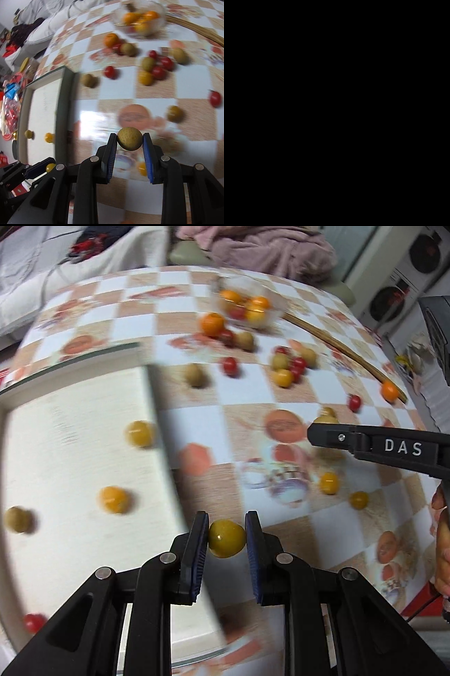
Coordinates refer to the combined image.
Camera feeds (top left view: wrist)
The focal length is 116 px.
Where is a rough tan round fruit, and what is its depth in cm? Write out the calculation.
Location: (130, 139)
Edges: (129, 127), (129, 151)
Size in the image = 151 − 127 = 24 px
True size ≈ 2.5 cm
Distance = focal length × true size / size in the image = 116 × 2.5 / 24 = 12.1 cm
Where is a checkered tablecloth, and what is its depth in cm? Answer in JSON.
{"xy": [198, 84], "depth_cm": 16.0}
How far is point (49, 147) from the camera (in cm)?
20.4
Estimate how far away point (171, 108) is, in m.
0.146
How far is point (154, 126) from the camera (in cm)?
16.3
